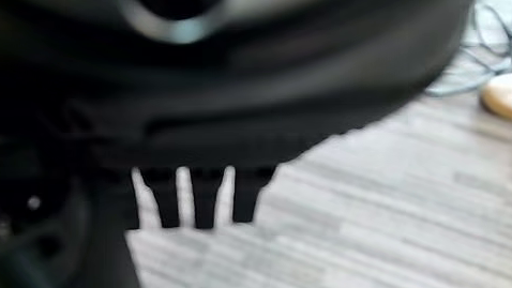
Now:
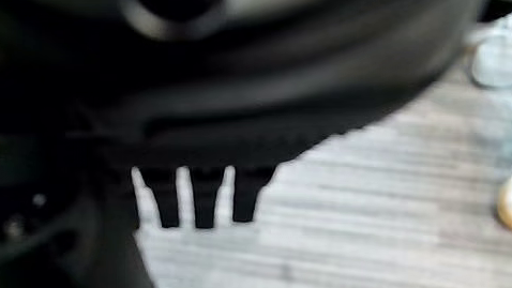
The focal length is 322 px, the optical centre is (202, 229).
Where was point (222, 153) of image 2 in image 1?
on the gripper
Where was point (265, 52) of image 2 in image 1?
on the gripper
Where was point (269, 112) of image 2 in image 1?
on the gripper
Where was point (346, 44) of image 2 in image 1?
on the gripper
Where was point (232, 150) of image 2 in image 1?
on the gripper
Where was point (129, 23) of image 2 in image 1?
on the gripper
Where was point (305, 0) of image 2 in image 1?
on the gripper
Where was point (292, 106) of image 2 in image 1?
on the gripper
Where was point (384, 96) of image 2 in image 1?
on the gripper
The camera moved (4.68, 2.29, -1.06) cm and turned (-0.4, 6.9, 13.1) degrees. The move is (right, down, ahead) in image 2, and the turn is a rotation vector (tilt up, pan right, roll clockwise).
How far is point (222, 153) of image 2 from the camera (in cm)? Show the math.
Match in image 1: it moves with the camera, so can't triangulate
Depth ≈ 6.1 cm
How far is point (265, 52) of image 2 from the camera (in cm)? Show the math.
Match in image 1: it moves with the camera, so can't triangulate
Depth ≈ 4.6 cm
